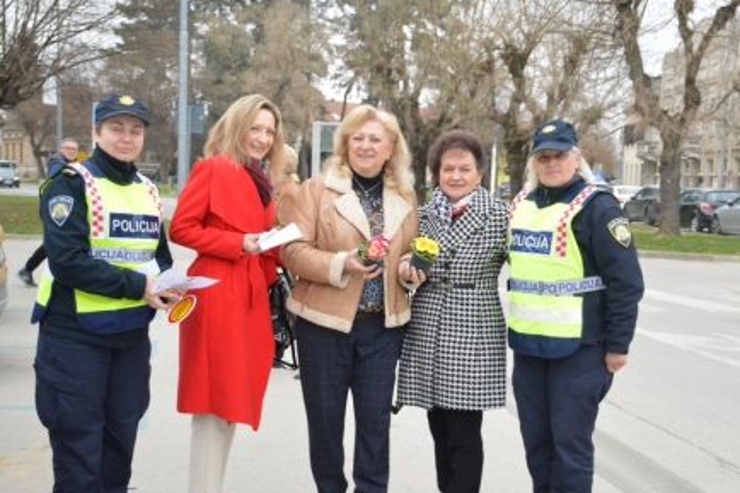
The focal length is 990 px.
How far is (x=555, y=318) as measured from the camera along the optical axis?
165 inches

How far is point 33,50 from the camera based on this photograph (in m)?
27.5

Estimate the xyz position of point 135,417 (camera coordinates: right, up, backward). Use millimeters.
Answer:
(-1001, -729, -4260)

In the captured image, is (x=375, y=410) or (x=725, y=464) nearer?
(x=375, y=410)

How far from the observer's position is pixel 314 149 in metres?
22.2

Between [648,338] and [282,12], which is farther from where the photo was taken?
[282,12]

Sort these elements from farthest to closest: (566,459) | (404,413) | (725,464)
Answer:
(404,413) → (725,464) → (566,459)

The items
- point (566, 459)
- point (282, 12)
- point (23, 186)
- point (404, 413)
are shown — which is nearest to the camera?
point (566, 459)

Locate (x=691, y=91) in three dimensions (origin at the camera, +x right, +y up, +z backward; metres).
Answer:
(8.30, 4.00, -25.54)

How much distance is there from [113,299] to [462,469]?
1725 mm

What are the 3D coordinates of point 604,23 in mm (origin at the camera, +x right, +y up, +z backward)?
(6208, 5911, -26304)

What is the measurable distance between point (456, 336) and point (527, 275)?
0.43 metres

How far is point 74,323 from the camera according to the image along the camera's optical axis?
4.05 metres

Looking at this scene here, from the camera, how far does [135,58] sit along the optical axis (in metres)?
36.1

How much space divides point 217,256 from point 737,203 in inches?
1225

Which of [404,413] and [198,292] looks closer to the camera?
[198,292]

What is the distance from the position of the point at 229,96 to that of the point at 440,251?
64.3 m

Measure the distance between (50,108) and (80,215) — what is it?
240 feet

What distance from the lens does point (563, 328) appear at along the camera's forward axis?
13.7 ft

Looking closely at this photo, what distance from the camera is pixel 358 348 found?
444cm

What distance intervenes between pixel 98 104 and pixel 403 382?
1808 millimetres

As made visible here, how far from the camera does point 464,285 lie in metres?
4.44

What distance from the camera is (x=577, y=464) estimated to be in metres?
4.19
